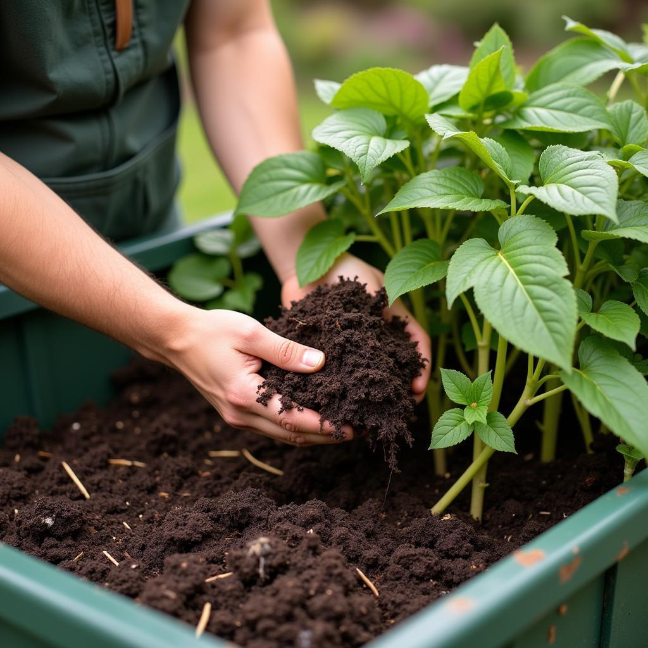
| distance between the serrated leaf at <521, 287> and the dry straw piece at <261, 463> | 391 millimetres |
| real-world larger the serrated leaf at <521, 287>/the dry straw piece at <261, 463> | the serrated leaf |
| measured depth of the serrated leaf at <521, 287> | 921 millimetres |
